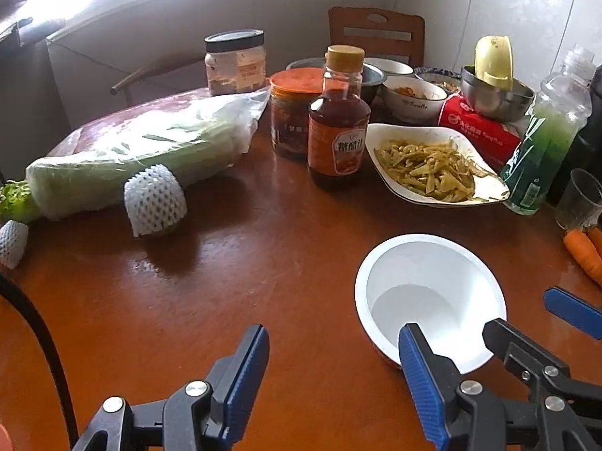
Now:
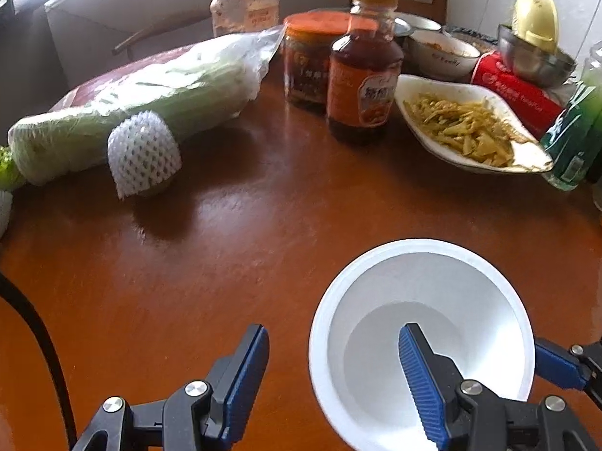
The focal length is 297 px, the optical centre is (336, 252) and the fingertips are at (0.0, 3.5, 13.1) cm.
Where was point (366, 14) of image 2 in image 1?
[337, 78]
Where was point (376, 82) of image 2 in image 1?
[347, 137]
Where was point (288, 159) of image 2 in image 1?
[276, 203]
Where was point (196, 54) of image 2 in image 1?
[195, 112]
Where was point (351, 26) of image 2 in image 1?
[325, 88]
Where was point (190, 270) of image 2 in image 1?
[198, 297]
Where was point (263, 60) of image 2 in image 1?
[254, 118]
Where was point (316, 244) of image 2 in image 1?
[301, 274]
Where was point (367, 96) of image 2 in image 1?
[340, 149]
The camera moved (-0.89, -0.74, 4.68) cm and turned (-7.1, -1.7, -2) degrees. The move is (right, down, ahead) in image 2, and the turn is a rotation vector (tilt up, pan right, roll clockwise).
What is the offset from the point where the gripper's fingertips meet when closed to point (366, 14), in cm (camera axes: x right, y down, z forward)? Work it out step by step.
Same point in image 1: (337, 78)
Lens distortion: too large to triangulate
Depth by eye: about 17.1 cm
Right of the camera: about 2.3 cm
Down from the camera: about -18.1 cm
From the fingertips = (right, down, depth) - fingertips = (2.3, -18.1, 17.1) - (0.0, 3.5, 13.1) = (2.3, -21.6, 4.0) cm
Would closing now pinch that exact spot? no
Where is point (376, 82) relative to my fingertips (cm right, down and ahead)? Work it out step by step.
Same point in image 1: (347, 137)
Lens distortion: too large to triangulate
Depth by eye: about 20.9 cm
Right of the camera: about 3.2 cm
Down from the camera: about -13.7 cm
From the fingertips = (right, down, depth) - fingertips = (3.2, -13.7, 20.9) - (0.0, 3.5, 13.1) = (3.2, -17.2, 7.8) cm
Would closing now pinch that exact spot? no
